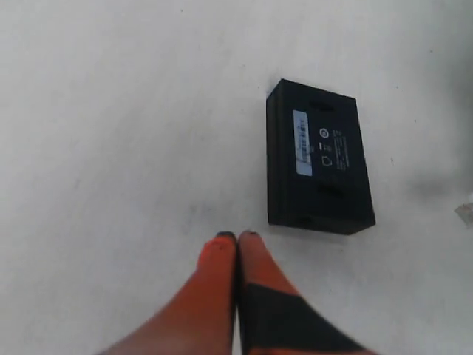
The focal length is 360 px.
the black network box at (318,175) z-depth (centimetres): 19.2
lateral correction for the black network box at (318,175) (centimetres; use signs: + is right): 4.2
